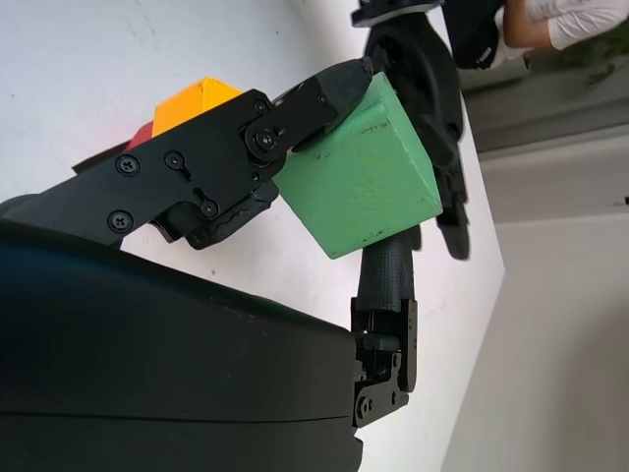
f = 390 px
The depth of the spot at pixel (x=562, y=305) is 823 millimetres.
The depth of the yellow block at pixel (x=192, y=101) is 193 millimetres.
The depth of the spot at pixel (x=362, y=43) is 461 millimetres.
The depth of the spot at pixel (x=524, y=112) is 1718 millimetres.
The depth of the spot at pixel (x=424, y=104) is 241 millimetres.
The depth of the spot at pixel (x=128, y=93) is 255 millimetres.
